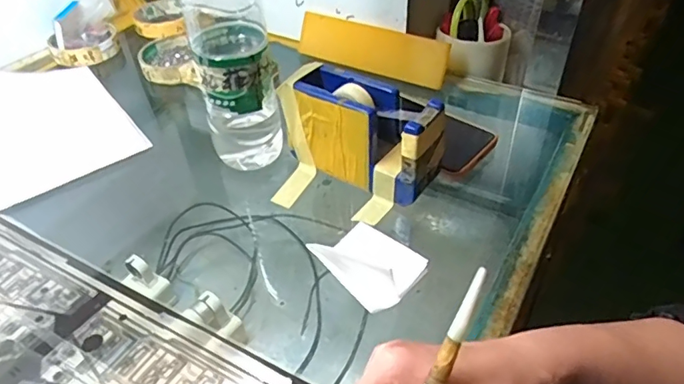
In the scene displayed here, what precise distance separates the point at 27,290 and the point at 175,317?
0.393 feet

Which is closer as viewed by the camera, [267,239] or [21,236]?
[21,236]

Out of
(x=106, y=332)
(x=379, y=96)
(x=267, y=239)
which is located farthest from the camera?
(x=267, y=239)

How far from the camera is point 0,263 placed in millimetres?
401

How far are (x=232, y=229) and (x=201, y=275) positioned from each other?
6.5cm

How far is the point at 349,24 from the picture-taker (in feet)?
1.99

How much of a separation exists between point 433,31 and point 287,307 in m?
0.36

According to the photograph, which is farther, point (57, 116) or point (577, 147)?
point (57, 116)

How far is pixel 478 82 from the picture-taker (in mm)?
579

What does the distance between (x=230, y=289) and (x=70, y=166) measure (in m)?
0.21

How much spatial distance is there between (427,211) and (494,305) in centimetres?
30.1

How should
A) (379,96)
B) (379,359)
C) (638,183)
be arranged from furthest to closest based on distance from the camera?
(638,183), (379,96), (379,359)

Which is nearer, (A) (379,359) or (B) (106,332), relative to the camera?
(A) (379,359)

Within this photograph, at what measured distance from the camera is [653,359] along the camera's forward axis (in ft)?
0.91

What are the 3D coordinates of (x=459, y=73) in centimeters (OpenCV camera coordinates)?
(13.5, -13.6, 59.1)

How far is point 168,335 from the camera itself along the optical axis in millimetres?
343

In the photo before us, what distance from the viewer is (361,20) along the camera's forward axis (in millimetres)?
600

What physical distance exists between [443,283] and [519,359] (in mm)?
304

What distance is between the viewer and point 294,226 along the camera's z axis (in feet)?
2.12

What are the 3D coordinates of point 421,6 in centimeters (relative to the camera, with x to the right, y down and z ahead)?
(9.1, -21.2, 58.7)

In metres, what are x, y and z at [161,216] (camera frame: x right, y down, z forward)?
(-0.240, 0.033, 0.682)

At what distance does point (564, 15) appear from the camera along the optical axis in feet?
2.02

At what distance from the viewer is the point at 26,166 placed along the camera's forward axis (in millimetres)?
493
